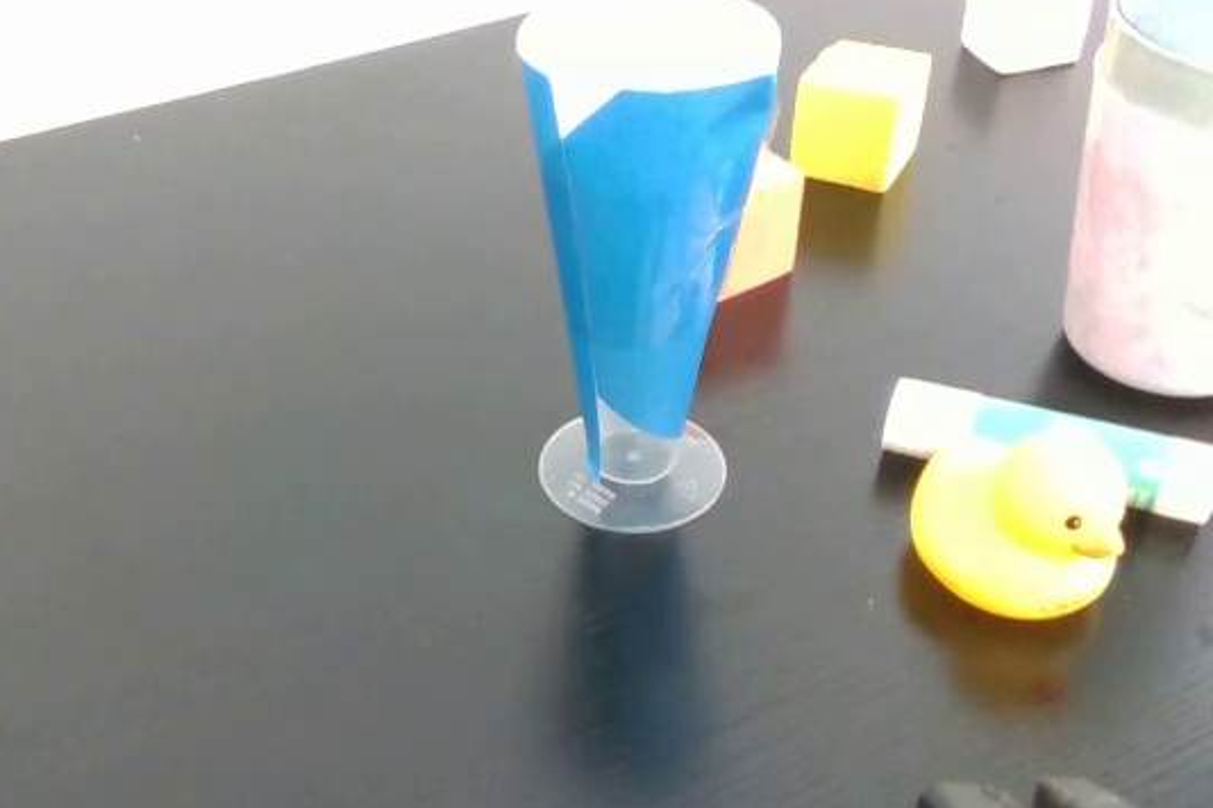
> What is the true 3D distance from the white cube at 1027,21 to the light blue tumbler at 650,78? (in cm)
34.3 centimetres
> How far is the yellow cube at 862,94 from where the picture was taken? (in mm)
466 millimetres
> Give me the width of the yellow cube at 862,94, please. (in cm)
4.6 centimetres
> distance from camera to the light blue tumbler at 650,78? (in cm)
28.6 centimetres
